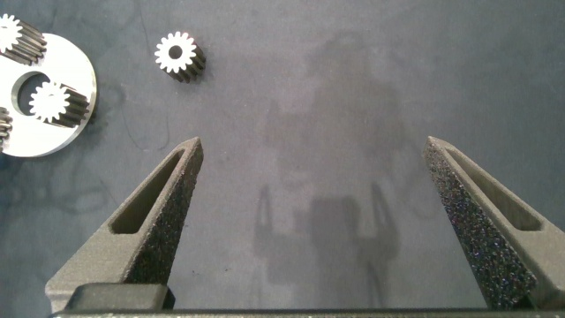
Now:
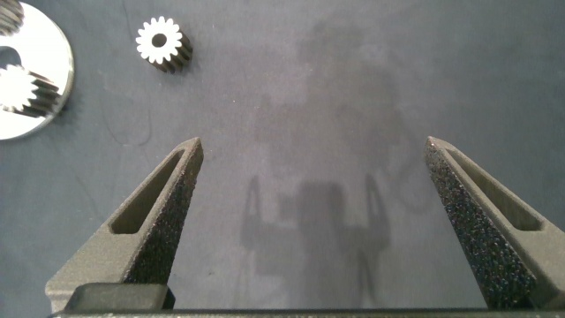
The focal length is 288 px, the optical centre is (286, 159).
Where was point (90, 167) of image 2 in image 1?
[114, 172]
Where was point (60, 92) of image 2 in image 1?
[88, 104]
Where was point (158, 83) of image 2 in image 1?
[175, 92]
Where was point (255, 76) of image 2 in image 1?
[264, 81]
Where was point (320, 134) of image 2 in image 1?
[328, 133]
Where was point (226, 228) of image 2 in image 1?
[241, 225]
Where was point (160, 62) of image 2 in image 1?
[176, 71]
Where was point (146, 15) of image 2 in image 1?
[163, 31]
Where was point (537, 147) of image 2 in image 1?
[541, 136]
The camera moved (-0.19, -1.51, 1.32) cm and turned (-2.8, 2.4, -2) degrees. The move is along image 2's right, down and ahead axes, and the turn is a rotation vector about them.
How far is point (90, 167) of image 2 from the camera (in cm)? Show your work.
Match in image 1: (114, 172)
Lens distortion: small
Corrected for the turn = (114, 172) rotated by (2.8, -2.4, 2) degrees = (97, 152)
Disparity in y = 152 - 167 = -15 px
Pixels from centre = 152 - 159 = -7 px
Depth = (focal length * move down - pixels from centre * move ahead) / disparity = (288 * (-1.51) - (-7) * 1.32) / (-15) = (-434.88 - (-9.24)) / (-15) = -425.64 / (-15) = 28.4 cm
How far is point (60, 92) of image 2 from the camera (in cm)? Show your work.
Match in image 1: (88, 104)
Lens distortion: small
Corrected for the turn = (88, 104) rotated by (2.8, -2.4, 2) degrees = (70, 80)
Disparity in y = 80 - 92 = -12 px
Pixels from centre = 80 - 159 = -79 px
Depth = (focal length * move down - pixels from centre * move ahead) / disparity = (288 * (-1.51) - (-79) * 1.32) / (-12) = (-434.88 - (-104.28)) / (-12) = -330.6 / (-12) = 27.6 cm
